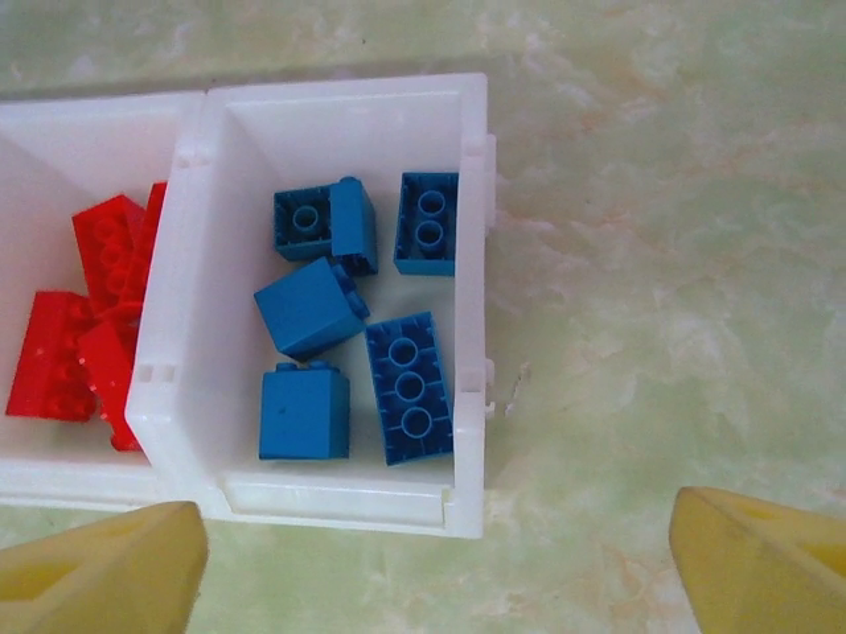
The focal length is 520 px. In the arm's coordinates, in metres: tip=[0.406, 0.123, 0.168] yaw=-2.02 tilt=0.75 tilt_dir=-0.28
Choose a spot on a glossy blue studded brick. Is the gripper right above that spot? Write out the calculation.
Glossy blue studded brick: pixel (312, 309)
Going straight down, the gripper lands at: (478, 498)
Error right in the picture ≈ -0.073 m
Error up in the picture ≈ 0.082 m
Picture right, in the arm's axes = (cos(yaw), sin(yaw)) = (cos(-2.02), sin(-2.02)) = (-0.434, -0.901)
Picture up, in the arm's axes = (-sin(yaw), cos(yaw)) = (0.901, -0.434)
Move = error right * picture right + error up * picture up = -0.073 * (-0.434, -0.901) + 0.082 * (0.901, -0.434) = (0.106, 0.030) m
New position = tip + move = (0.406, 0.123) + (0.106, 0.030) = (0.512, 0.153) m
Distance to move = sqrt(0.106^2 + 0.030^2) = 0.110 m
Lined up (within 0.02 m)? 0.110 >= 0.02, so no
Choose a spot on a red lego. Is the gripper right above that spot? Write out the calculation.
Red lego: pixel (50, 383)
Going straight down, the gripper lands at: (478, 498)
Error right in the picture ≈ -0.207 m
Error up in the picture ≈ 0.054 m
Picture right, in the arm's axes = (cos(yaw), sin(yaw)) = (cos(-2.02), sin(-2.02)) = (-0.434, -0.901)
Picture up, in the arm's axes = (-sin(yaw), cos(yaw)) = (0.901, -0.434)
Move = error right * picture right + error up * picture up = -0.207 * (-0.434, -0.901) + 0.054 * (0.901, -0.434) = (0.138, 0.163) m
New position = tip + move = (0.406, 0.123) + (0.138, 0.163) = (0.544, 0.286) m
Distance to move = sqrt(0.138^2 + 0.163^2) = 0.214 m
Lined up (within 0.02 m)? 0.214 >= 0.02, so no
